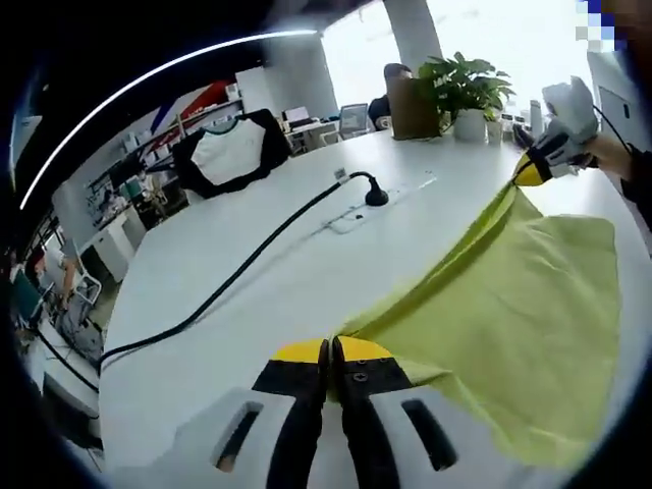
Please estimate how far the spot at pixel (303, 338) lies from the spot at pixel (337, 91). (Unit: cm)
424.5 centimetres
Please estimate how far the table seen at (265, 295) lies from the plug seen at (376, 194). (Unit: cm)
21.5 centimetres
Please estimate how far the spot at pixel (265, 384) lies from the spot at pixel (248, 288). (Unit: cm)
17.5 centimetres
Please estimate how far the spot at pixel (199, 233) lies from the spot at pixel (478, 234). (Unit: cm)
49.0 centimetres
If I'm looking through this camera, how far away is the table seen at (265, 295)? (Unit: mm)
211 millimetres
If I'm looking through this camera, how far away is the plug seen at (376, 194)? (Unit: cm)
31.6 centimetres
